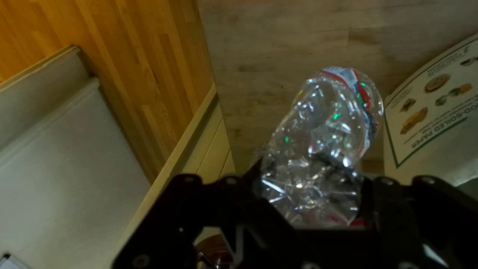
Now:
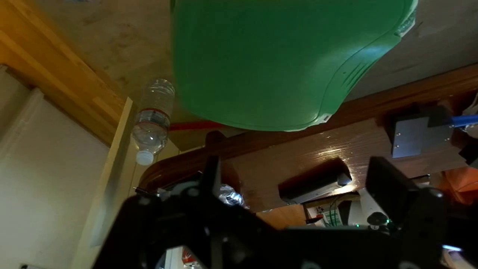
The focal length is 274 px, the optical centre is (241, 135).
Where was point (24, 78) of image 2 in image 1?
[89, 65]
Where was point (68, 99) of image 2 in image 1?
[119, 97]
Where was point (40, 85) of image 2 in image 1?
[100, 76]
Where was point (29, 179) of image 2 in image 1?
[51, 163]
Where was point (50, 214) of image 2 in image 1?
[55, 205]
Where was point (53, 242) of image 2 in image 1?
[45, 237]
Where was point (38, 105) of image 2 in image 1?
[90, 93]
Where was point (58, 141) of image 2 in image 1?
[93, 133]
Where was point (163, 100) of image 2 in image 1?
hidden
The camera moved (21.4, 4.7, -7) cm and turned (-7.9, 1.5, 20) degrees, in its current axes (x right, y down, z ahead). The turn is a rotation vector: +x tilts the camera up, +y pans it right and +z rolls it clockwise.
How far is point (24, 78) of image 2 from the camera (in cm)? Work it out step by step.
In image 1: (89, 65)
Lens distortion: small
With the camera's turn undone = (89, 65) rotated by (7.9, -1.5, -20) degrees = (52, 84)
Disparity in x = 52 - 24 = 28 px
Pixels from centre = 52 - 241 = -189 px
Depth = (focal length × move right - pixels from centre × move ahead) / disparity = (274 × 21.4 - (-189) × (-7)) / 28 = (5863.6 - 1323) / 28 = 4540.6 / 28 = 162.2 cm
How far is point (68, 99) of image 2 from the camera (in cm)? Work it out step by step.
In image 1: (119, 97)
Lens distortion: small
With the camera's turn undone = (119, 97) rotated by (7.9, -1.5, -20) degrees = (96, 105)
Disparity in x = 96 - 68 = 28 px
Pixels from centre = 96 - 241 = -145 px
Depth = (focal length × move right - pixels from centre × move ahead) / disparity = (274 × 21.4 - (-145) × (-7)) / 28 = (5863.6 - 1015) / 28 = 4848.6 / 28 = 173.2 cm
